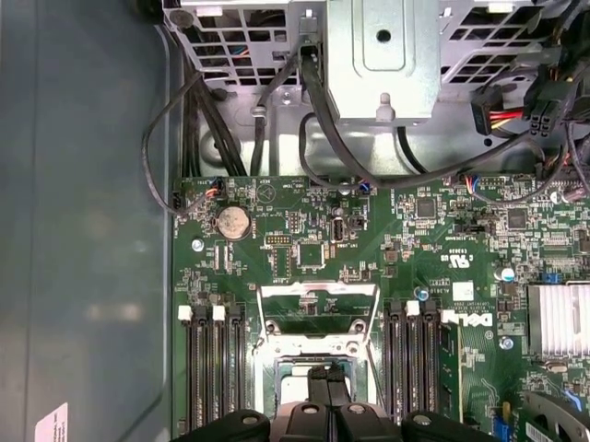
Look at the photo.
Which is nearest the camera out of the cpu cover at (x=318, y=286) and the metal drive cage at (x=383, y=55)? the metal drive cage
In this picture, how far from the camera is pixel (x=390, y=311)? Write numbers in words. twenty-one centimetres
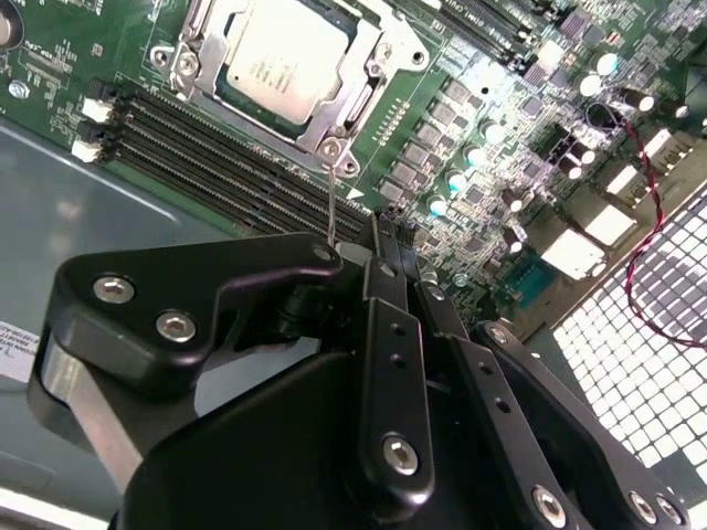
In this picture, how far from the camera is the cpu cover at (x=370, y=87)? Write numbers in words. eighteen centimetres
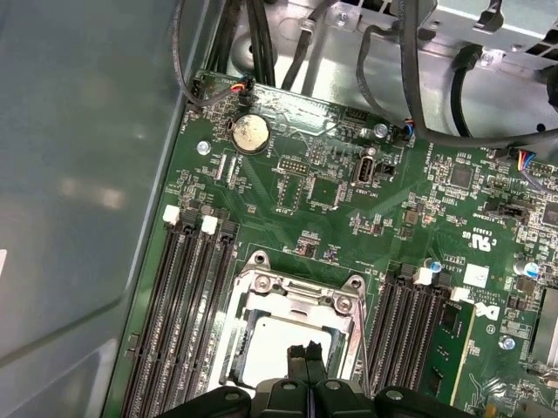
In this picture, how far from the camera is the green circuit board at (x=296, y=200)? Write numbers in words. nineteen centimetres
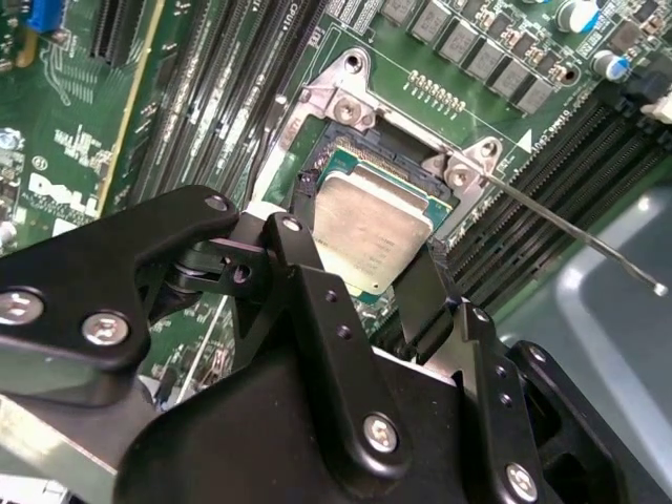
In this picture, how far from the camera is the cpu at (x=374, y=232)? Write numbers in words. fifteen centimetres
